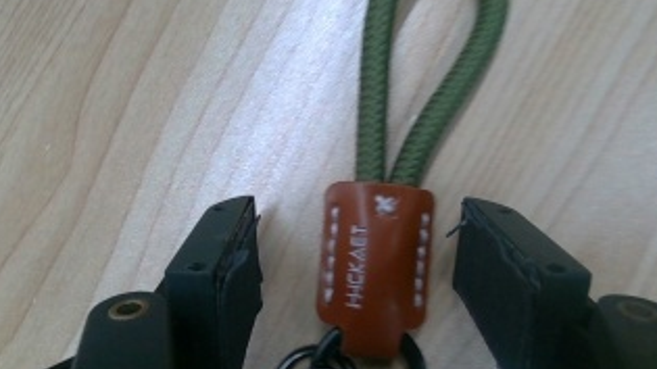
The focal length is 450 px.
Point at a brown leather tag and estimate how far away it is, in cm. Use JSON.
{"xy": [376, 213], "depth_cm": 10.1}
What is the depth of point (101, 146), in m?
0.117
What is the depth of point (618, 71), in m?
0.110
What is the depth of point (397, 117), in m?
0.113
